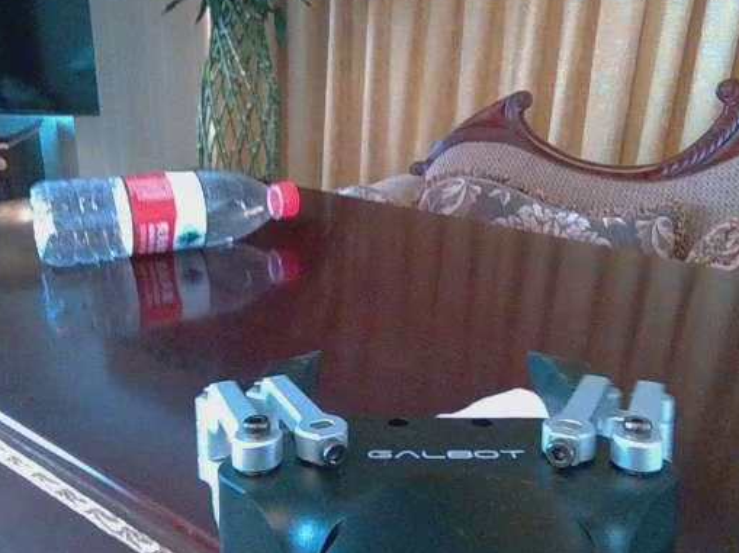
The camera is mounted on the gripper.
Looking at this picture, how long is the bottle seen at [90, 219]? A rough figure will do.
21 centimeters
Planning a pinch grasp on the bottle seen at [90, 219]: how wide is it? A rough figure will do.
6 centimeters
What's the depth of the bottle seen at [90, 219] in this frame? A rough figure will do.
41 centimeters
